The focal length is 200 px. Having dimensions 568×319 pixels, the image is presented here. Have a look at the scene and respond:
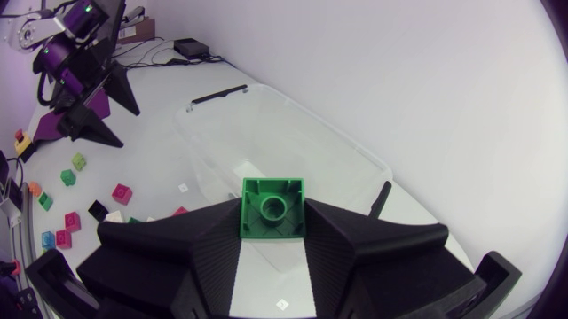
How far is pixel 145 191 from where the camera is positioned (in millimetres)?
334

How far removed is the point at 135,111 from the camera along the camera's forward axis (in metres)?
0.269

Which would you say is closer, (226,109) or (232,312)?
(232,312)

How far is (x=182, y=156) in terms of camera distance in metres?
0.424

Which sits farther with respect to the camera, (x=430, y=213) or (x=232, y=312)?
(x=430, y=213)

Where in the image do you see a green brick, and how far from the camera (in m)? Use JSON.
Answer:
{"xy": [272, 208], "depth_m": 0.100}

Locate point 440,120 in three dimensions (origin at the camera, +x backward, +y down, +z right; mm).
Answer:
(-377, -74, 412)

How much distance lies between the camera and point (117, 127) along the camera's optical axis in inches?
17.15

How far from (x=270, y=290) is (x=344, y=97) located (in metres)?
0.524

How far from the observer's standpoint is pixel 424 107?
401 millimetres

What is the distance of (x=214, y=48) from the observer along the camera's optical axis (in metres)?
0.925

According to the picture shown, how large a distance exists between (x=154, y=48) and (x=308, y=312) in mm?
1356

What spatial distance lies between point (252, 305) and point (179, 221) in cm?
28.3

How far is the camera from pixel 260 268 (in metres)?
0.289

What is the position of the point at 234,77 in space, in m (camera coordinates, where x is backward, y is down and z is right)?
(-0.772, -0.292, -0.167)

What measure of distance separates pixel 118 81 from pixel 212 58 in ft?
2.351

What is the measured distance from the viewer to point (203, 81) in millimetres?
699

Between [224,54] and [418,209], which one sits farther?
[224,54]
